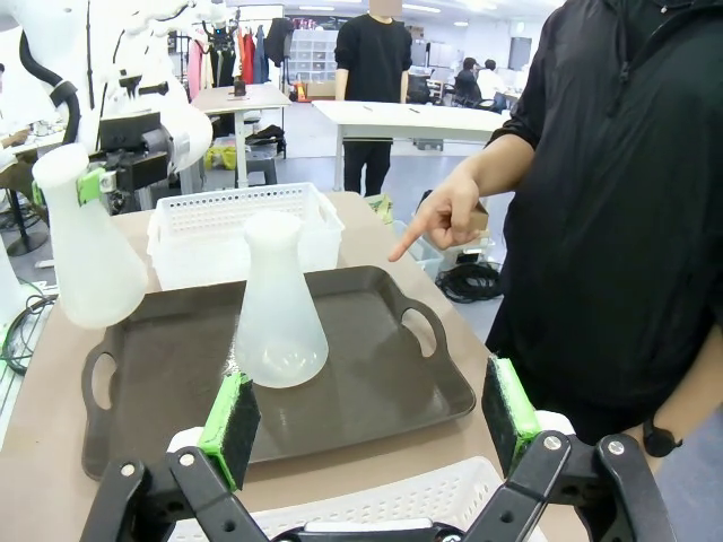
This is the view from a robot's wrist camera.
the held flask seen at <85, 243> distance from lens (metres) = 0.35
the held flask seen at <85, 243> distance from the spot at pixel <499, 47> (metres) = 6.98
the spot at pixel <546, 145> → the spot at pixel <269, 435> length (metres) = 0.47
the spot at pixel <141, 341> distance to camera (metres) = 0.54
